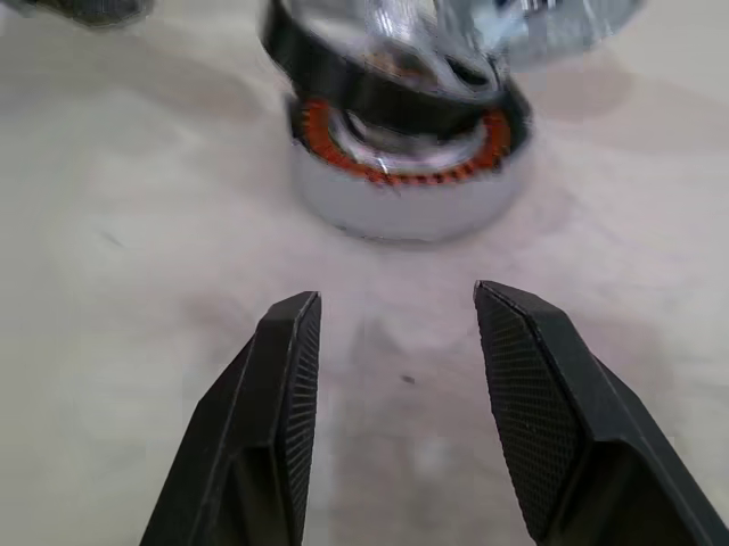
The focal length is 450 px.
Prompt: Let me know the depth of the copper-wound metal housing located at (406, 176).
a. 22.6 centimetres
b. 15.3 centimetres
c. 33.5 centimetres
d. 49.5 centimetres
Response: b. 15.3 centimetres

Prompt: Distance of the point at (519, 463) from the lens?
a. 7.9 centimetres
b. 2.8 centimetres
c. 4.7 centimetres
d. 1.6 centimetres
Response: a. 7.9 centimetres

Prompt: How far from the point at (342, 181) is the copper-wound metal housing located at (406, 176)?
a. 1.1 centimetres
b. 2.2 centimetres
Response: b. 2.2 centimetres

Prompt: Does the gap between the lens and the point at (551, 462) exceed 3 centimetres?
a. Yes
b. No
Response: a. Yes

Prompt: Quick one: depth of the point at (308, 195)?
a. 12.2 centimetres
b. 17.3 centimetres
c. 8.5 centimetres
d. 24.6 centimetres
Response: b. 17.3 centimetres

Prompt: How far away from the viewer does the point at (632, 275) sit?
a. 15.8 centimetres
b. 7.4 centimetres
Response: a. 15.8 centimetres

